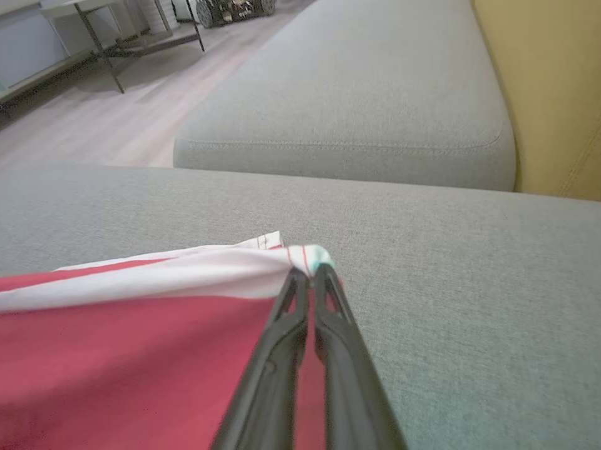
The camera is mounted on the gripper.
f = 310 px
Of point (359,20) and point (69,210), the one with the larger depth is point (359,20).
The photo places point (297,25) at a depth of 0.883 metres.
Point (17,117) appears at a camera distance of 1.900 metres.
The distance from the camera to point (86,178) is 0.413 metres.
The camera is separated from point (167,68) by 2.085 metres.
